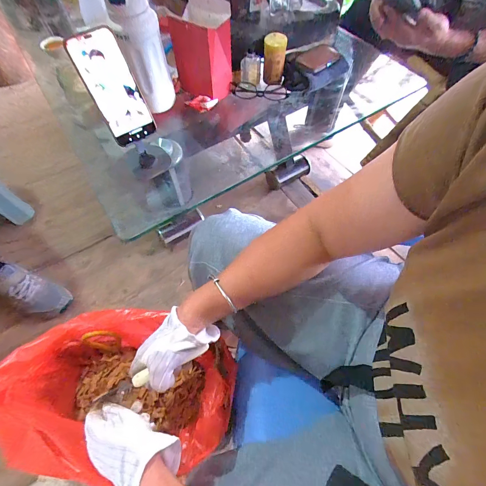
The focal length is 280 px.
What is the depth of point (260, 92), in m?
0.66
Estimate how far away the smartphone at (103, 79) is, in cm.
45.7
